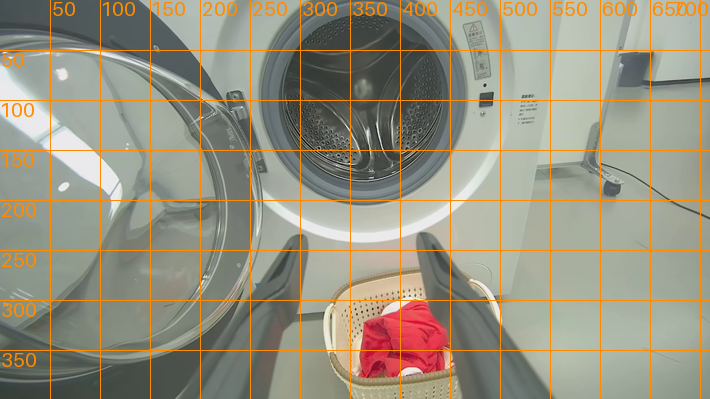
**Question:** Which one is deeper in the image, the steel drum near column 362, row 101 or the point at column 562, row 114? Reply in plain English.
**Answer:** Of the point at column 562, row 114 and the steel drum near column 362, row 101, the camera is farther from the point at column 562, row 114.

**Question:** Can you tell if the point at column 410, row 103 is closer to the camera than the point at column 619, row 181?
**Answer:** yes

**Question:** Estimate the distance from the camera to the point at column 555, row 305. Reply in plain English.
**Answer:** The depth of the point at column 555, row 305 is 25.3in.

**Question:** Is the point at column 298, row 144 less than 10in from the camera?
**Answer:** no

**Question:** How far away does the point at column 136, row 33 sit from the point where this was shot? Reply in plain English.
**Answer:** The z-distance from the camera to the point at column 136, row 33 is 10.6in.

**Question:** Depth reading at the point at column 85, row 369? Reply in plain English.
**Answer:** The scene depth at the point at column 85, row 369 is 8.2in.

